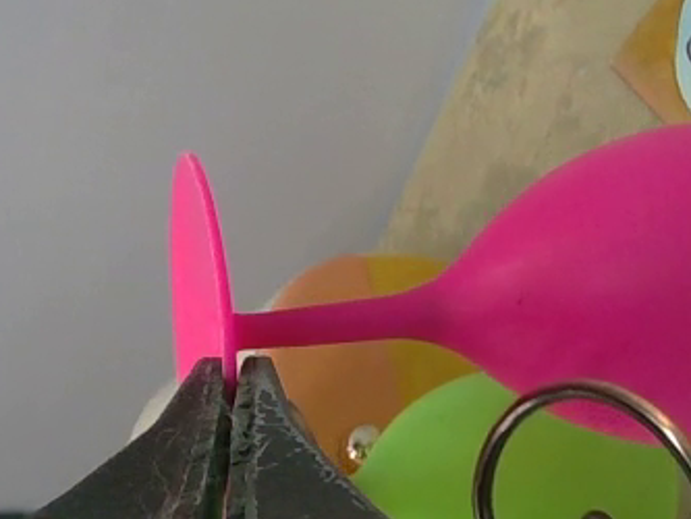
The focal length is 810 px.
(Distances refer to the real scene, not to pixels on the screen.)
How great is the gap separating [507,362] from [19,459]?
0.58 meters

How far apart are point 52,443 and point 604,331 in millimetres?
587

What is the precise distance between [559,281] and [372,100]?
0.49 meters

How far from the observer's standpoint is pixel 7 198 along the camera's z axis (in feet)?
1.74

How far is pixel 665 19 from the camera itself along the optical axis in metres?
0.50

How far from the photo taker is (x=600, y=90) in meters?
0.54

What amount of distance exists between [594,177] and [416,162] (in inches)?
20.19

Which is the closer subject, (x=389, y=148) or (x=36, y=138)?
(x=36, y=138)

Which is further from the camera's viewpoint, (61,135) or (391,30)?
(391,30)

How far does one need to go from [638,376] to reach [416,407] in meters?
0.13

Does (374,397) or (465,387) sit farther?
(374,397)

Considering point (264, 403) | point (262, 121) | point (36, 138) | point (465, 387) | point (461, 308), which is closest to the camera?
point (264, 403)

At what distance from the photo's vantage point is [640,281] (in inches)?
6.26

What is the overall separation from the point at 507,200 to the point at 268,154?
180mm

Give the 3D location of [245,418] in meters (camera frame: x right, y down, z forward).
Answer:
(-0.014, 0.021, 0.110)

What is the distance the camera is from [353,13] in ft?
1.93

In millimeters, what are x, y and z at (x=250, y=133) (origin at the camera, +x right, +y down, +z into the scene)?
(-72, -94, 596)

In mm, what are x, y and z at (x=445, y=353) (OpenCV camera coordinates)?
(52, 49, 432)

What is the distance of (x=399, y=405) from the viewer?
1.303 ft

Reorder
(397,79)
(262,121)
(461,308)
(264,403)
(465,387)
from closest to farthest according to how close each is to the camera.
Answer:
(264,403)
(461,308)
(465,387)
(262,121)
(397,79)

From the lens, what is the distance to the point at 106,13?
50.1 cm

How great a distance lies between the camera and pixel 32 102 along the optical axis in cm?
50.6

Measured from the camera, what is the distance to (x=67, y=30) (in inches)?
19.45
